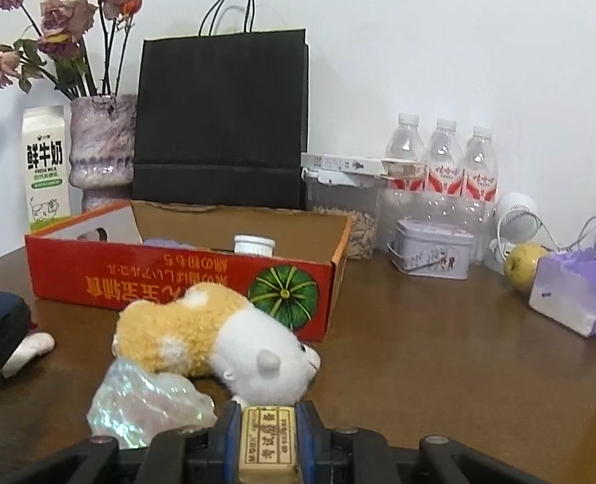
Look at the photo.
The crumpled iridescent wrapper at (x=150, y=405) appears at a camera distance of 16 cm.
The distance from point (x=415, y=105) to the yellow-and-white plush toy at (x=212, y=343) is 53 cm.
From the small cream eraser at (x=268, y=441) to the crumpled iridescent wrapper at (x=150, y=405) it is 9 cm.
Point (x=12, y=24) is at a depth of 65 cm.
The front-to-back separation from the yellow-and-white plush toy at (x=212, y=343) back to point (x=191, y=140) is 31 cm.
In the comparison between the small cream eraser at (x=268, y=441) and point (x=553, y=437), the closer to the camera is the small cream eraser at (x=268, y=441).
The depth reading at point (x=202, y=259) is 34 cm.
